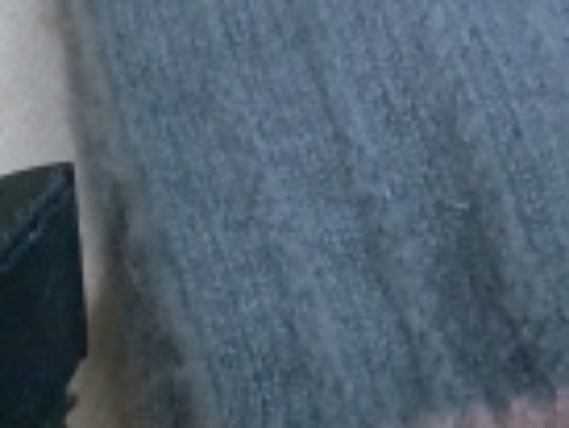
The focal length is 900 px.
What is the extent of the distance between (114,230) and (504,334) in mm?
43

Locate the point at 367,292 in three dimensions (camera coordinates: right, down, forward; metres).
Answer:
(0.009, 0.008, 0.096)

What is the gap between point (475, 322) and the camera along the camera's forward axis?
0.10 metres

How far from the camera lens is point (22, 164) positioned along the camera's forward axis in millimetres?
117

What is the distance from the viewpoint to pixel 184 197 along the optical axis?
0.313ft

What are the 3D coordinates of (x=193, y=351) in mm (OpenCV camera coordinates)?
(-9, 14, 92)

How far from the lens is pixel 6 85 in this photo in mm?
121

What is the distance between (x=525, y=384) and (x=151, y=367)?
3.9cm

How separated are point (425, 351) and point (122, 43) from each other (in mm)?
47

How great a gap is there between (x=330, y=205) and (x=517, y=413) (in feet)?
0.10

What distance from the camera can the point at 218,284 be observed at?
0.09 m

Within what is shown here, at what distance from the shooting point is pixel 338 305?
95 millimetres

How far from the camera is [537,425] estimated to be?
3.70 inches

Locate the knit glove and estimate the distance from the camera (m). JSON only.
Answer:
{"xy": [392, 81], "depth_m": 0.101}

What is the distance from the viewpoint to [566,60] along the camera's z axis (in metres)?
0.11
